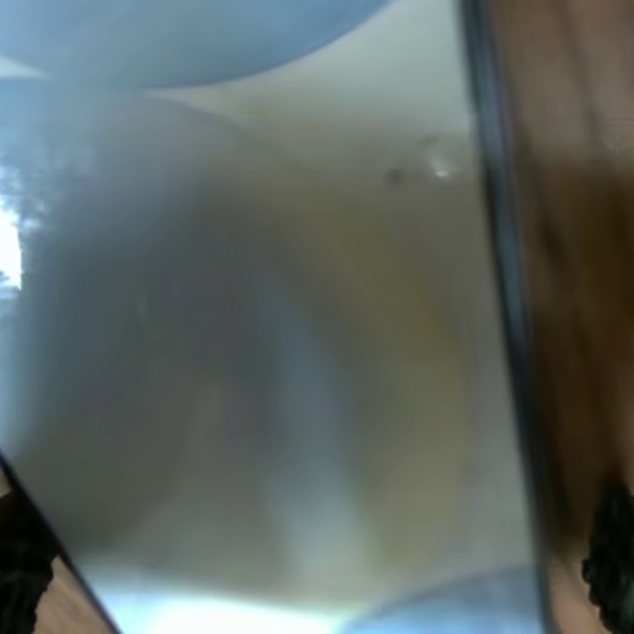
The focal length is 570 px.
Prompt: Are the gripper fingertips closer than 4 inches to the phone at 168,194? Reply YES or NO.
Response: YES

